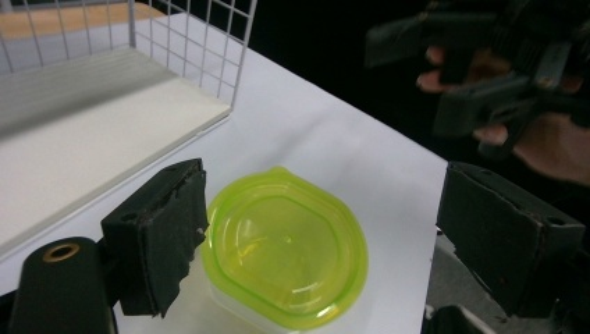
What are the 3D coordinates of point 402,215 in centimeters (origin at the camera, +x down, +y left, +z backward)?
(5.2, -11.8, -33.0)

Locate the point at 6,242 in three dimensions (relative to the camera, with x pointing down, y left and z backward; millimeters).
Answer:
(45, 173, -180)

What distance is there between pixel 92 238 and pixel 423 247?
29.0cm

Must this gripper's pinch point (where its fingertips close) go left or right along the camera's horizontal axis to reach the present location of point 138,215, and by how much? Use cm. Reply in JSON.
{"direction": "left", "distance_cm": 4.4}

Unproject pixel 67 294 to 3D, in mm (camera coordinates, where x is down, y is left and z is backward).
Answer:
(22, 39, -51)

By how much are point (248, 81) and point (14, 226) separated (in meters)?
0.31

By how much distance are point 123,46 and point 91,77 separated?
0.08m

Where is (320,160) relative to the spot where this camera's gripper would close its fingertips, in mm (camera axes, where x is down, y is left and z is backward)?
(-15, -20, -241)

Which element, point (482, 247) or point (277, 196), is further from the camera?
point (277, 196)

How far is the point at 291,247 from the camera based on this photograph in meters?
0.19

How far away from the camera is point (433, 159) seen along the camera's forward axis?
0.44 meters

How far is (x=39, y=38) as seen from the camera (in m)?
0.33

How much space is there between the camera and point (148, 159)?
0.854 ft

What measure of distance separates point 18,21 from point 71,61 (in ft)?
0.37

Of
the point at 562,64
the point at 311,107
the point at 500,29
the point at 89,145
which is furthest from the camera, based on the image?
the point at 311,107

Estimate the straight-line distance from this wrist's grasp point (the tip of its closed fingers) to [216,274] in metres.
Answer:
0.08

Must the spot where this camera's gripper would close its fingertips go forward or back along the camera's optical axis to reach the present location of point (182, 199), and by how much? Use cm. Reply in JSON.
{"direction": "back", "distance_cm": 3.2}

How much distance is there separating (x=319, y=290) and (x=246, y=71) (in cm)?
36.3

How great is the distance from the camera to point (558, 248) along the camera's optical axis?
64 mm

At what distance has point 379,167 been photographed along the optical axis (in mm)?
381

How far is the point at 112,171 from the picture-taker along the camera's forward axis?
0.775ft

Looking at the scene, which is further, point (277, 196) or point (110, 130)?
point (110, 130)

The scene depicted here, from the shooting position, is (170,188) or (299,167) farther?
(299,167)

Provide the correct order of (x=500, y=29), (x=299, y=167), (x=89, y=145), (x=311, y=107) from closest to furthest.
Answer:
1. (x=500, y=29)
2. (x=89, y=145)
3. (x=299, y=167)
4. (x=311, y=107)

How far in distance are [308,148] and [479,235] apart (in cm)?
28.7

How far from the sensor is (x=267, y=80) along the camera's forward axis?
0.45 meters

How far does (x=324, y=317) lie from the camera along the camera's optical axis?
157 millimetres
